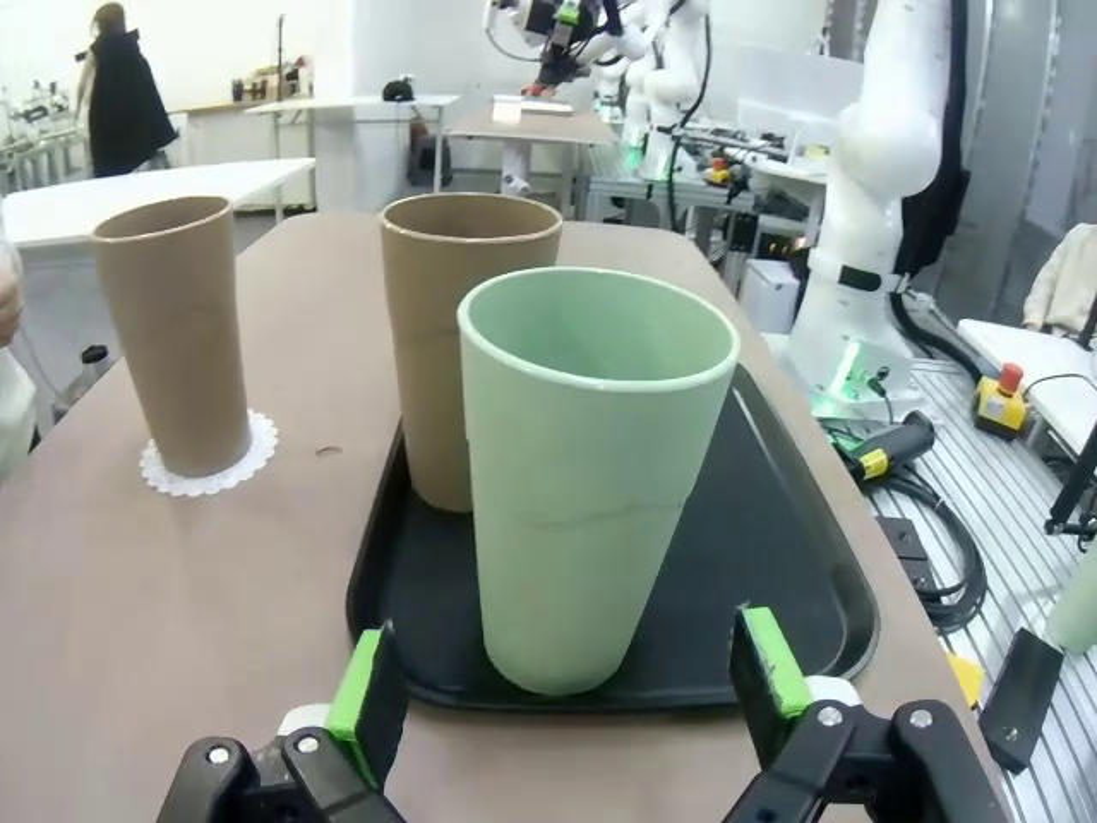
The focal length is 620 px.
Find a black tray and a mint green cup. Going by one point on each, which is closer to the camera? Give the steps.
Black tray: pixel (760, 540), depth ≈ 33.6 cm
Mint green cup: pixel (566, 350), depth ≈ 23.0 cm
Compare the depths: 23.0 < 33.6
Closer to the camera: mint green cup
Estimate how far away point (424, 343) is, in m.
0.274
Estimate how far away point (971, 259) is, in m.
3.243
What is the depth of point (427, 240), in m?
0.246
